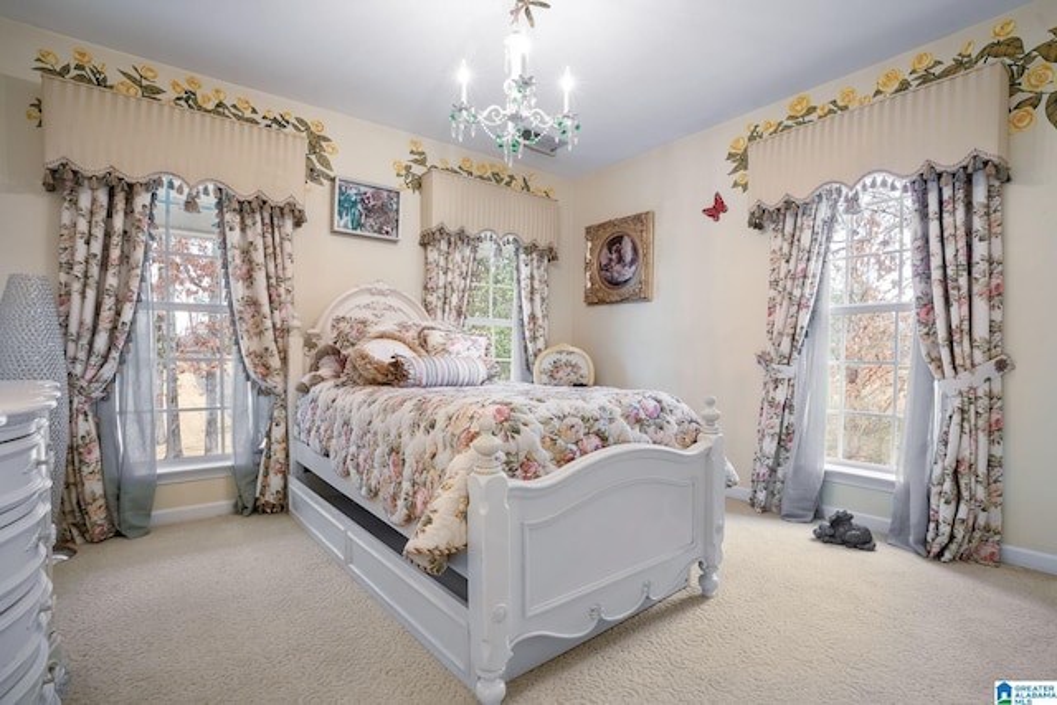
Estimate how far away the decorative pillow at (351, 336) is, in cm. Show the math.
Edges: (331, 323), (378, 323)
Actual span: about 29.6 cm
Span in pixels = 378 - 331 = 47 px
Focal length: about 500 px
Depth = focal length * actual span / span in pixels = 500 * 29.6 / 47 = 314.9 cm
